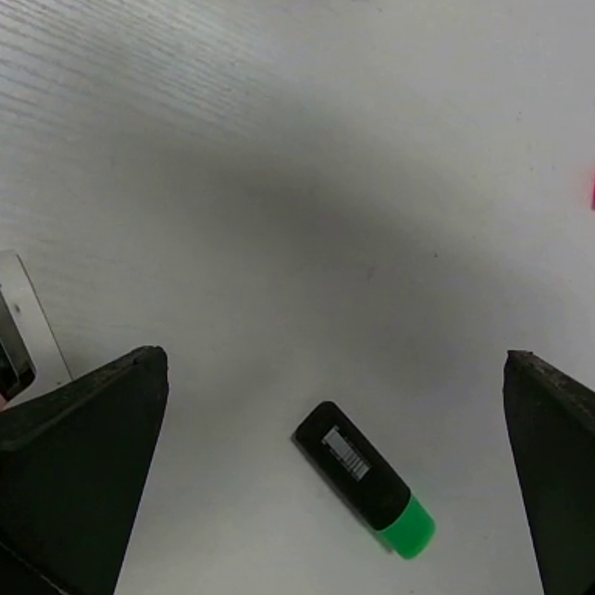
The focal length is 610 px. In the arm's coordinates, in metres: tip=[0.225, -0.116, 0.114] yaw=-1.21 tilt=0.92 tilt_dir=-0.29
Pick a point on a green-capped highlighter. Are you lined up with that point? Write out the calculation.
Green-capped highlighter: pixel (366, 481)
Spot straight below the gripper: (170, 296)
Gap right in the image ≈ 0.083 m
Gap up in the image ≈ -0.098 m
Image right, in the arm's axes = (cos(yaw), sin(yaw)) = (cos(-1.21), sin(-1.21)) = (0.353, -0.936)
Image up, in the arm's axes = (-sin(yaw), cos(yaw)) = (0.936, 0.353)
Move = gap right * image right + gap up * image up = 0.083 * (0.353, -0.936) + (-0.098) * (0.936, 0.353) = (-0.062, -0.112) m
Goal = tip + move = (0.225, -0.116) + (-0.062, -0.112) = (0.163, -0.228) m
Length of the move = sqrt((-0.062)^2 + (-0.112)^2) = 0.128 m
Lined up (within 0.02 m)? 0.128 >= 0.02, so no
